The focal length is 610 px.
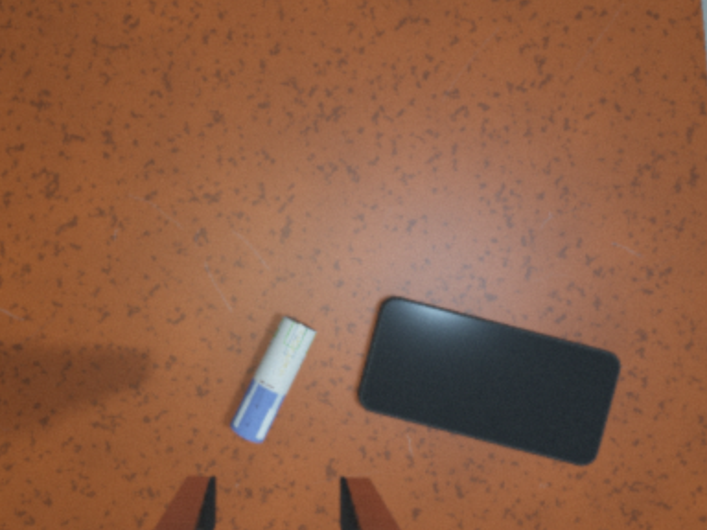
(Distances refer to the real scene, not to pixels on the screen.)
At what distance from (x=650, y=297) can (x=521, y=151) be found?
0.113m

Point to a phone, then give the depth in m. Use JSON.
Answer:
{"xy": [488, 381], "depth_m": 0.364}

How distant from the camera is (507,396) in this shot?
0.366 metres

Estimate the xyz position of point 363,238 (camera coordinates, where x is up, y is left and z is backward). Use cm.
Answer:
(1.5, -0.5, -36.1)

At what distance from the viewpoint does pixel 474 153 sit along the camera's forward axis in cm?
36.7

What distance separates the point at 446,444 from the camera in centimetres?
37.1

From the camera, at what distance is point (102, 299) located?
1.123ft

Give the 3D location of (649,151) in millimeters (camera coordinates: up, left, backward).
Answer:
(66, -169, -380)

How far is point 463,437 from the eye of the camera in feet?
1.219

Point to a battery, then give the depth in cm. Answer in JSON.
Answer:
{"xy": [273, 380], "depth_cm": 33.6}

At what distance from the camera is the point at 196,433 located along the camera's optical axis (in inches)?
13.85

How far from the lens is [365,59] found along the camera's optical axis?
358 millimetres

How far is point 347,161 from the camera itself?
1.175 ft
